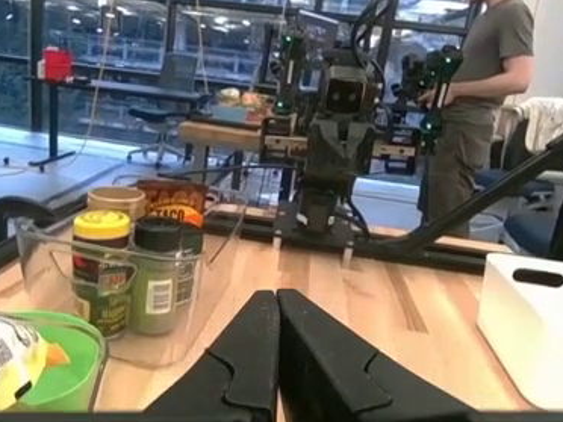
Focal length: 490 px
(1) Is the surface at 270,159 less than 1 meter out from the lens? Answer yes or no.
Solution: Yes
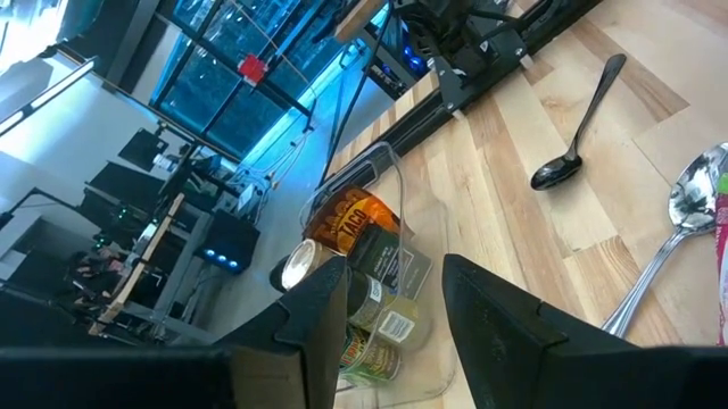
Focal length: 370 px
(2) Is the surface at 87,116 less than 3 meters out from the lens? Answer yes or no.
Solution: No
